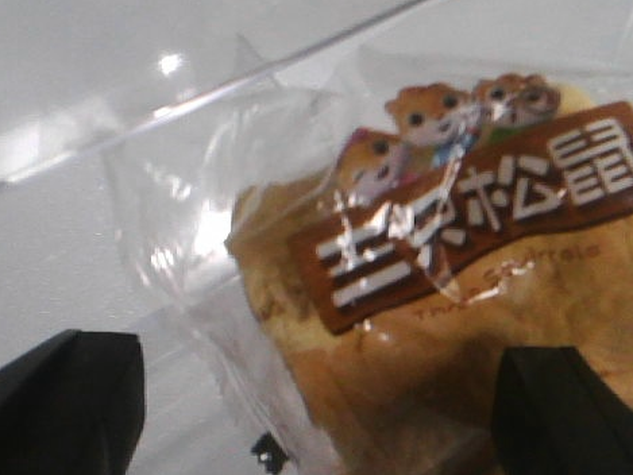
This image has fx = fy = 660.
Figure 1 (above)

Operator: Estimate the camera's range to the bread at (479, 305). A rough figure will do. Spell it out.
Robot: Five inches.
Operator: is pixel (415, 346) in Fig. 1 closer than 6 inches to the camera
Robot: Yes.
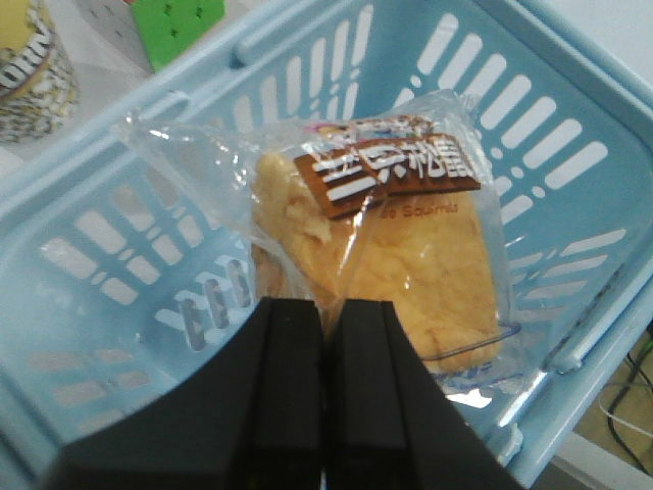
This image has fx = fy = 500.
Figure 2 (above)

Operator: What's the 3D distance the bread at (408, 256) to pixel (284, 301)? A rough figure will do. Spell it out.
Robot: Two inches.
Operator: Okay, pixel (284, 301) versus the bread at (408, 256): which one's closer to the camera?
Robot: Pixel (284, 301).
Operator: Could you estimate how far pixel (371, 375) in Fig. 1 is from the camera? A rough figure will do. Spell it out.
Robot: Five inches.
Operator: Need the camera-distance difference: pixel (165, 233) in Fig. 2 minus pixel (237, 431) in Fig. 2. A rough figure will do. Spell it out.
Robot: Ten inches.
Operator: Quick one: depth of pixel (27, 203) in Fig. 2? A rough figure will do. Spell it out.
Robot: Eight inches.
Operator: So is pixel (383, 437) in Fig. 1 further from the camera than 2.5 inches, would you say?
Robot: Yes.
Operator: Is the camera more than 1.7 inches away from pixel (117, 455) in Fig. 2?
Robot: Yes.
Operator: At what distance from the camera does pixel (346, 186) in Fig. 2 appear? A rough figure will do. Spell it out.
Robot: Six inches.
